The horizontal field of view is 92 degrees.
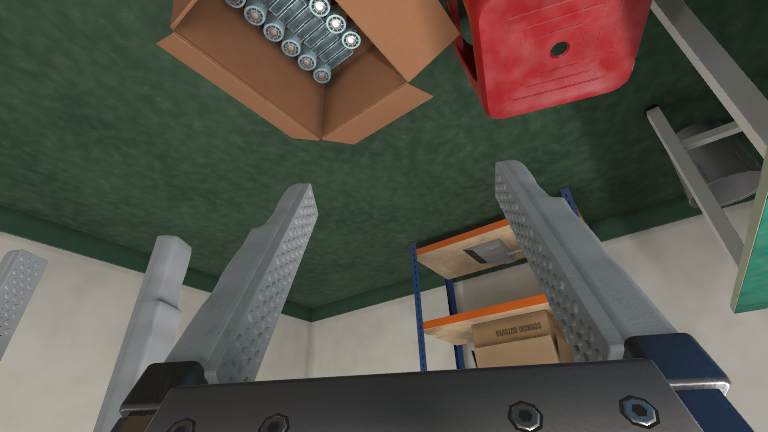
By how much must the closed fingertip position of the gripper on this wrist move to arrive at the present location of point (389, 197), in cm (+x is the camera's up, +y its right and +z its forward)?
(7.8, 1.8, 165.0)

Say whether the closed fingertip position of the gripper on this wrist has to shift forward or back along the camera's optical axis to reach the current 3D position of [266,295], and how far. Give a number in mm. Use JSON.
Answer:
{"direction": "back", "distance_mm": 58}

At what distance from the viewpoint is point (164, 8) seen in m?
1.016

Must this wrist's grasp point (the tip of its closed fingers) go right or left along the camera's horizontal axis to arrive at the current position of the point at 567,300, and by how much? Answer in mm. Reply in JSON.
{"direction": "right", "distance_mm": 37}

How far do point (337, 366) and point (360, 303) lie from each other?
0.485m

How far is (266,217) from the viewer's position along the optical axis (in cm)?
193.2

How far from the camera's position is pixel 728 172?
1.315m

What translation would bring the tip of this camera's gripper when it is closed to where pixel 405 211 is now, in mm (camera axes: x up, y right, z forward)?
(11, 103, 1763)

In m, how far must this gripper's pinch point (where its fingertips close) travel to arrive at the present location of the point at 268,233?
0.064

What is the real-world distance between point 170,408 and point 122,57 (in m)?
1.414

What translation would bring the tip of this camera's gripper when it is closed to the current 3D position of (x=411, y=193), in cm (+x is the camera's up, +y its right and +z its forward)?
(9.6, 12.4, 162.8)

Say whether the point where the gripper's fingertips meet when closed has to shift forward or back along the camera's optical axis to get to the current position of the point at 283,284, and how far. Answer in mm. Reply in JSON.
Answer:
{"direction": "back", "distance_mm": 44}

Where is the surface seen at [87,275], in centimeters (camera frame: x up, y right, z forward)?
(-31.2, -155.3, 195.1)

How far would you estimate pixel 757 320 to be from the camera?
1.557 m

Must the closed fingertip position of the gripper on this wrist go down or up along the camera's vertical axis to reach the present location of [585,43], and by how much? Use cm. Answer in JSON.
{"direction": "up", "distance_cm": 29.1}

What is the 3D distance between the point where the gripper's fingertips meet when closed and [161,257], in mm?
130

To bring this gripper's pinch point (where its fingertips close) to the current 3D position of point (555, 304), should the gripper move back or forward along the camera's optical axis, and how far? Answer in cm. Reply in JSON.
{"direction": "back", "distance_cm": 6.8}

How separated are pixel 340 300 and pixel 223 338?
3.013 meters

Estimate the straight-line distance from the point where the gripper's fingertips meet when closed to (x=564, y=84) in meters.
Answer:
0.702

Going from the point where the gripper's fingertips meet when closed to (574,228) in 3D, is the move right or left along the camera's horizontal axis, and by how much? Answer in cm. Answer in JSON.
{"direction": "right", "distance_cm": 4.7}
